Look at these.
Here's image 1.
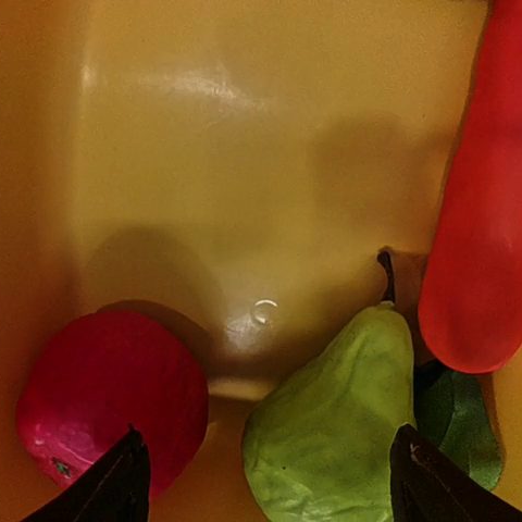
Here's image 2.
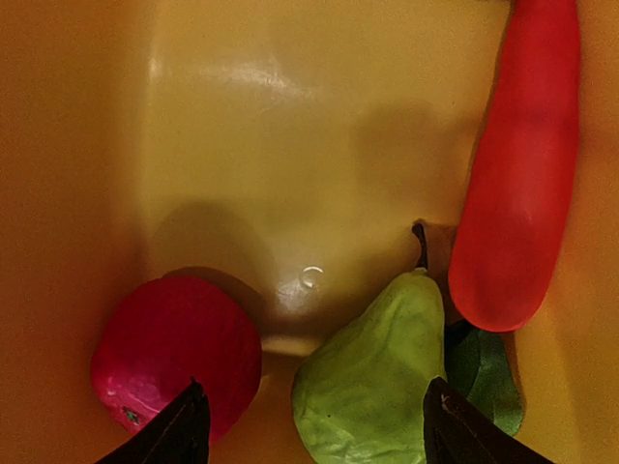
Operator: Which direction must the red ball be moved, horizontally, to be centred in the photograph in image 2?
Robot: Right
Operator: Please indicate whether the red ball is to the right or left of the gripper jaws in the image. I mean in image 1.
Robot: Left
